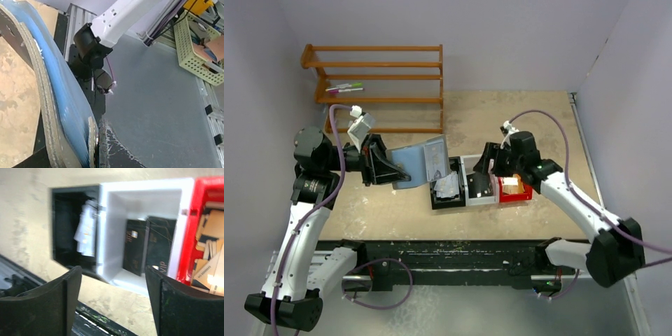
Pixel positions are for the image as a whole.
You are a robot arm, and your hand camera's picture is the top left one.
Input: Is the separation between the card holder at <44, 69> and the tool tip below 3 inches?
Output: Yes.
